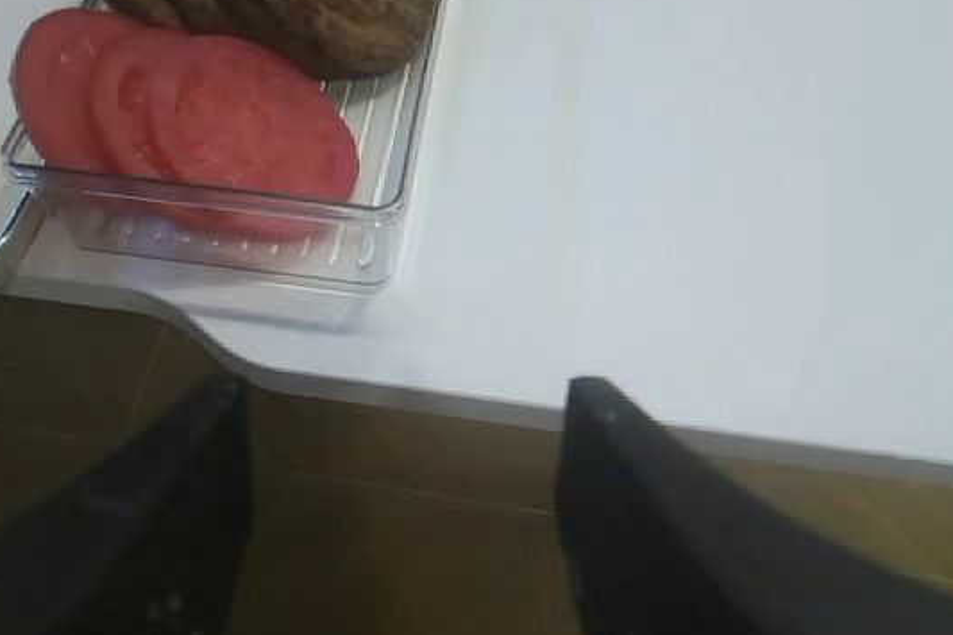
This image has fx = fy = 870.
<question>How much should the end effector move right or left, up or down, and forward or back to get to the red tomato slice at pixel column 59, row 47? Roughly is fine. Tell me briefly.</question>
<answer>About 0.12 metres left, 0.03 metres up and 0.20 metres forward.</answer>
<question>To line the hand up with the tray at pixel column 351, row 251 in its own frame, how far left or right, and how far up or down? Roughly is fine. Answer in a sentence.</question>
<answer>The sideways and vertical offset from the gripper's axis to the tray at pixel column 351, row 251 is 0.02 metres left and 0.05 metres down.</answer>
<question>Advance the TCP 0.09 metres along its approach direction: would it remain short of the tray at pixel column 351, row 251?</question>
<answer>yes</answer>
